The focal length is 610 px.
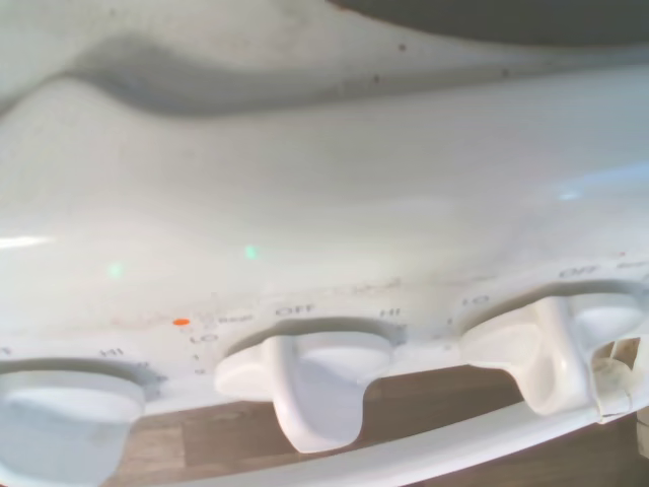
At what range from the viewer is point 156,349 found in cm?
15.3

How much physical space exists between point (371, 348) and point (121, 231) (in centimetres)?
7.2

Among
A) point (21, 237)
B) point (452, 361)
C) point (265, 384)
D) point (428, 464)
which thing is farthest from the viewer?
point (428, 464)

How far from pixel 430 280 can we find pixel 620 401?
0.557 ft

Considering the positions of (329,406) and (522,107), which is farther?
(329,406)

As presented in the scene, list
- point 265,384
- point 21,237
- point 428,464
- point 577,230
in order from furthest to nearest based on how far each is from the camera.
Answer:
1. point 428,464
2. point 265,384
3. point 577,230
4. point 21,237

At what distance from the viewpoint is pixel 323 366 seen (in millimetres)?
153

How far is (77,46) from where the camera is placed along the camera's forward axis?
0.388 ft

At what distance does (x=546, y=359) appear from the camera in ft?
0.506

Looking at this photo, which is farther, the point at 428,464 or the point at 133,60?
the point at 428,464

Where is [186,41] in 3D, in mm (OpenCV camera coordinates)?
(-29, -40, 120)

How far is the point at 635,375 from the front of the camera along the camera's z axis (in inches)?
10.40

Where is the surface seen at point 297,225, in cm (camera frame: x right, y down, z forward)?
(-0.7, -0.4, 11.5)

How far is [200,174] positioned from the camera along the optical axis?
0.109 meters

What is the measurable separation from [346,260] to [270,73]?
0.132ft

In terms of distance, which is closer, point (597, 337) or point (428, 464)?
point (597, 337)

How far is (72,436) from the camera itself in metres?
0.160

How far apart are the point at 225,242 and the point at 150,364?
0.209 ft

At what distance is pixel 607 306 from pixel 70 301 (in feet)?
0.411

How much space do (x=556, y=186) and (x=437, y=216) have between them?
23 millimetres

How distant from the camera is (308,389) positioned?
0.148 metres

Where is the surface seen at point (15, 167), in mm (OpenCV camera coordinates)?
(-55, -14, 106)

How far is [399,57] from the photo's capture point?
0.122m
